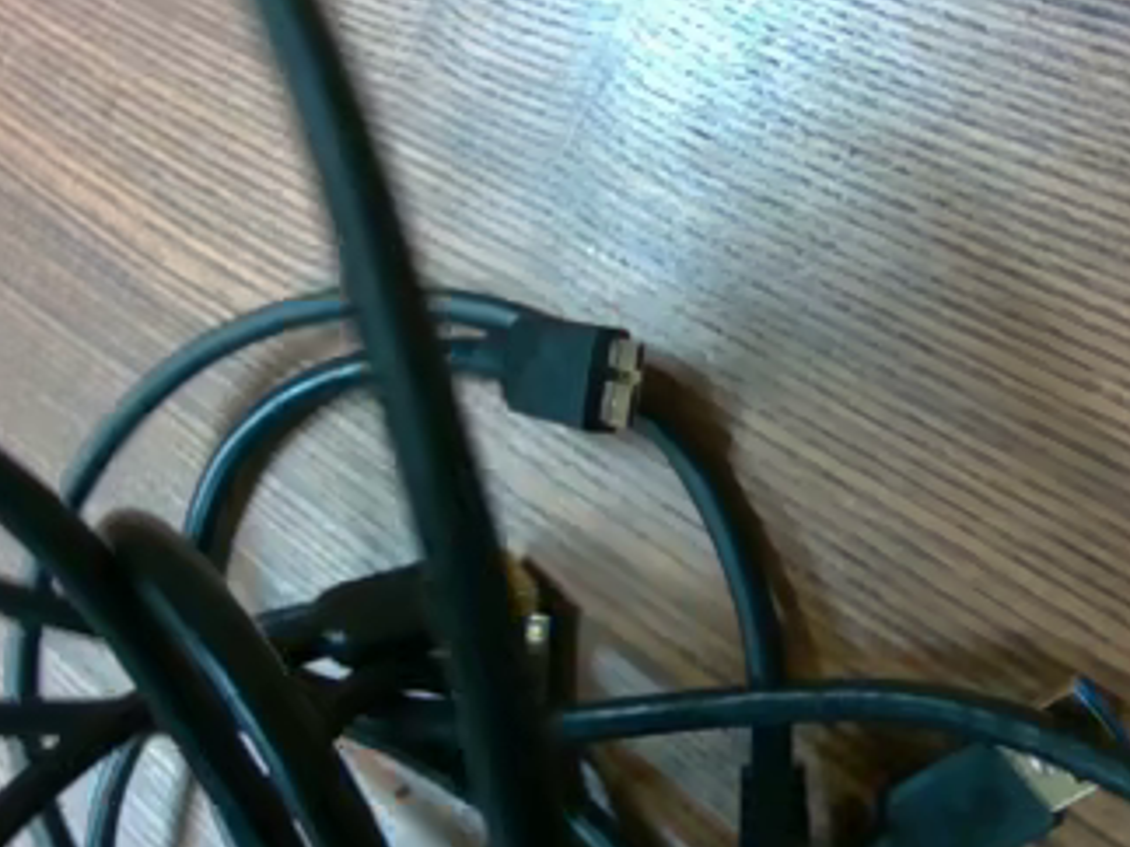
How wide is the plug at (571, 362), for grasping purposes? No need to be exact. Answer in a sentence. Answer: Edge to edge, the plug at (571, 362) spans 14 mm.
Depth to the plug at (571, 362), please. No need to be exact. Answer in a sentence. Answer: Along the camera's viewing axis, the plug at (571, 362) is 159 mm out.
